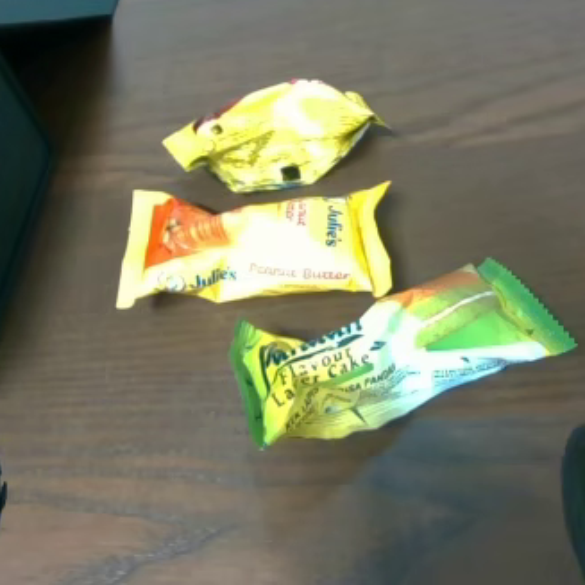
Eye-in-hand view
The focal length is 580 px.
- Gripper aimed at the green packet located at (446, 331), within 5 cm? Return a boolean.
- False
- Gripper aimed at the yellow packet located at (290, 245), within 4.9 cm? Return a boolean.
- True
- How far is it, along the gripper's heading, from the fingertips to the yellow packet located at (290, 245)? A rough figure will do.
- 16 cm
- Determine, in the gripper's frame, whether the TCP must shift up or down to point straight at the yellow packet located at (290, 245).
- Down
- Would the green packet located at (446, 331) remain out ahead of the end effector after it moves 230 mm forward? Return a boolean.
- False
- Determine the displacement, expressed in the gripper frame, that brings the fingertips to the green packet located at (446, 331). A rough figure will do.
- Right: 6 cm / down: 4 cm / forward: 11 cm
